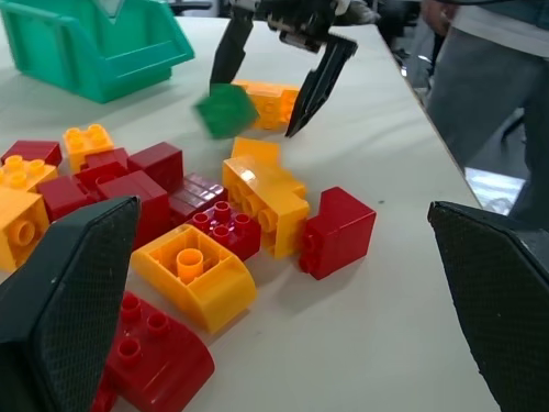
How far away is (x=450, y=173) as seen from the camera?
348 millimetres

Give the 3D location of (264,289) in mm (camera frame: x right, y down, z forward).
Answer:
(-6, 43, 223)

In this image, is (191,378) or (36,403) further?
(191,378)

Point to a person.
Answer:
[518, 65]

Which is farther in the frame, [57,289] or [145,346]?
[145,346]

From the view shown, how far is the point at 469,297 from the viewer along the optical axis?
88 mm

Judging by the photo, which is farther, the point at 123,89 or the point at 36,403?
the point at 123,89

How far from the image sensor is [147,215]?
0.226 meters

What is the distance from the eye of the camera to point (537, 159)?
907mm

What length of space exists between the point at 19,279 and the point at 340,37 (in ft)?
0.963

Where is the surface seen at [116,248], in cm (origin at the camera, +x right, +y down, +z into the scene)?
(-3.2, 0.9, 8.6)

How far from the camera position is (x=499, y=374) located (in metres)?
0.079

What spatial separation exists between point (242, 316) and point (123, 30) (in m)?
0.436

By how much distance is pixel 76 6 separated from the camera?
18.21 inches

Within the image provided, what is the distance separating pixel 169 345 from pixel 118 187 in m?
0.101

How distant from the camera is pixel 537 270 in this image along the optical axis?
0.230 feet

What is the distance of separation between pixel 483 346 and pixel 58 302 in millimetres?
75

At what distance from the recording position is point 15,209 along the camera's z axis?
20.9cm
